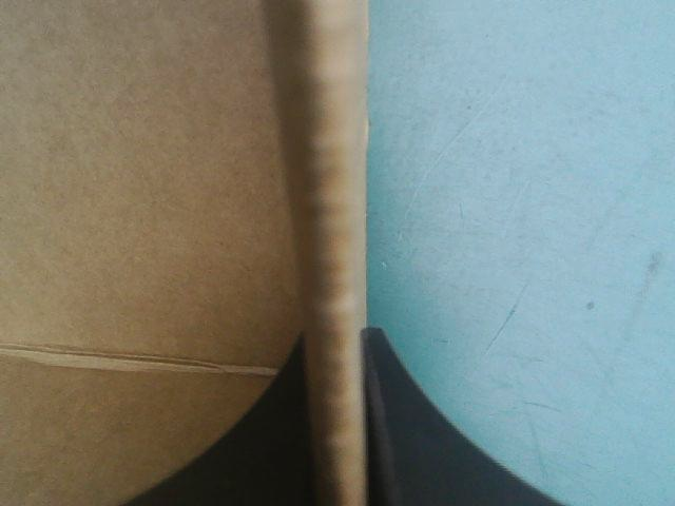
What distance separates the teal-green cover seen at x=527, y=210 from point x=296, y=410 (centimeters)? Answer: about 21.5 centimeters
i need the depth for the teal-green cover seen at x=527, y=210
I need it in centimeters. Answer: about 26.8 centimeters
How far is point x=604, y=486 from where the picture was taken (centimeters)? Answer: about 25.3 centimeters
